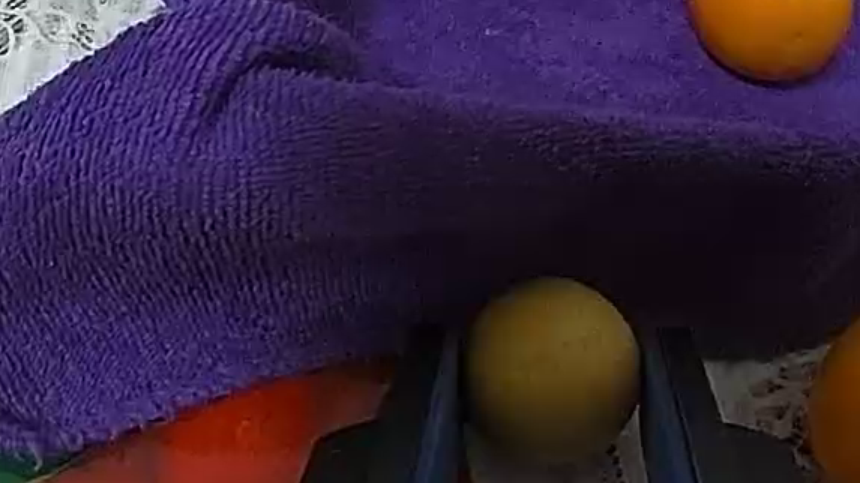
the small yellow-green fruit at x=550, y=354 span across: 2.2 centimeters
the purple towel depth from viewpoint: 10.2 centimeters
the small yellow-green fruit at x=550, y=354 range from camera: 11.0 centimeters
